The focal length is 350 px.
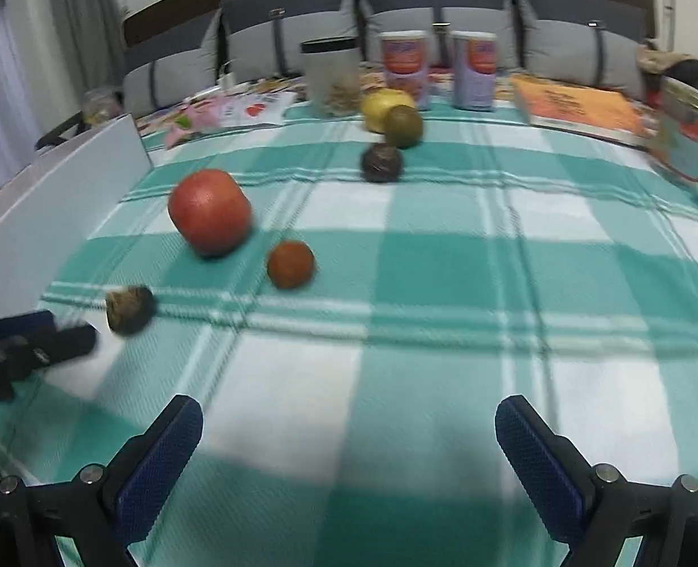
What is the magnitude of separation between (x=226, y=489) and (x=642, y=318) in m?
0.26

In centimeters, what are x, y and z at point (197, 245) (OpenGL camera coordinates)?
(-11.0, 2.8, -23.6)

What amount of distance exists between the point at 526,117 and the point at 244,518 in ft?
1.70

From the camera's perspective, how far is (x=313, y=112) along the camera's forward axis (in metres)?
0.48

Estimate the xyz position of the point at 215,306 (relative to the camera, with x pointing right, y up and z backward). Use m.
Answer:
(-0.088, -0.015, -0.219)

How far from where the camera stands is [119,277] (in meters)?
0.26

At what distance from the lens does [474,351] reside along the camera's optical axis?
6.73 inches

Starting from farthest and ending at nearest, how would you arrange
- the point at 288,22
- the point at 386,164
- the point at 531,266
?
the point at 288,22 > the point at 386,164 > the point at 531,266

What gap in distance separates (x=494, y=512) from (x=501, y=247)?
170 mm

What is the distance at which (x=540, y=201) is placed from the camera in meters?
0.26

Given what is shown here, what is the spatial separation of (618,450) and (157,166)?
0.60m

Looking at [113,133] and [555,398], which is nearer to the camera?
[555,398]

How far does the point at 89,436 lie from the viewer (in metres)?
0.15

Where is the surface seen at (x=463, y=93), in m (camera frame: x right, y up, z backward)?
(0.161, 0.270, -0.422)

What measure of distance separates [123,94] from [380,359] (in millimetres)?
1798

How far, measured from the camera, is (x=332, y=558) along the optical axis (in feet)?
0.35

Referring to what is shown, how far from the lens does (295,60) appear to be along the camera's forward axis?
1.10 meters

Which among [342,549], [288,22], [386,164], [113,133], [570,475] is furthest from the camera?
[288,22]

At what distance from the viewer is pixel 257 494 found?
0.430 ft

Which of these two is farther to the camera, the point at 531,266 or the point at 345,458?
the point at 531,266

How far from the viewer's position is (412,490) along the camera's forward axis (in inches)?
4.97

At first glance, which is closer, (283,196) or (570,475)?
(570,475)

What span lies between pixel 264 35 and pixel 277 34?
2.21 inches
